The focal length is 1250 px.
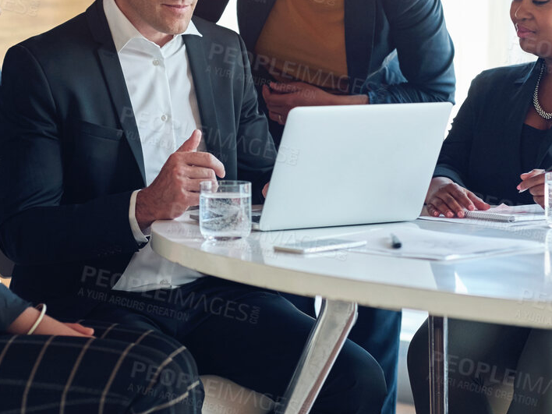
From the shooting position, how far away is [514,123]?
2.41 meters

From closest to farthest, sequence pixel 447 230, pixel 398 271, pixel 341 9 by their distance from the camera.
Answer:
pixel 398 271, pixel 447 230, pixel 341 9

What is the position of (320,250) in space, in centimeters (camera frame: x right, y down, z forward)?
(6, 6, 162)

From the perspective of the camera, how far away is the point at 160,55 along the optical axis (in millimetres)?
2151

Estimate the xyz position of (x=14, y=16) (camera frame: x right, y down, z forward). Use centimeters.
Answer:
(-97, -70, 455)

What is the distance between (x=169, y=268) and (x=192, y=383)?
412mm

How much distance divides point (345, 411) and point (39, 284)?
21.4 inches

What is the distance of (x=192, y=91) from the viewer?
2191 mm

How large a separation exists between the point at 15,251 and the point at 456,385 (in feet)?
2.51

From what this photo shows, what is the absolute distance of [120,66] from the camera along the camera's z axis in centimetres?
209

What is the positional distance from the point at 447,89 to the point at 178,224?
1057 millimetres

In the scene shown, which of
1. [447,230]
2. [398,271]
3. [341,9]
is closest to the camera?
[398,271]

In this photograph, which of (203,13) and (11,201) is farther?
(203,13)

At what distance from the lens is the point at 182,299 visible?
2083mm

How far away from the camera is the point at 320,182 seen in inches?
70.2

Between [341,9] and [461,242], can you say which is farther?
[341,9]

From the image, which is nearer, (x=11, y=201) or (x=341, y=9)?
(x=11, y=201)

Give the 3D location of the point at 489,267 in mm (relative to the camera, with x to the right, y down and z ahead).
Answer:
(258, 73, 1529)

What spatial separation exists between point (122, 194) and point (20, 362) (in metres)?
0.38

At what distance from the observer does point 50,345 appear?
166 cm

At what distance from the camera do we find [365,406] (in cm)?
208

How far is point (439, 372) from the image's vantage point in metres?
1.91

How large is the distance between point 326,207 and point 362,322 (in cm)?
85
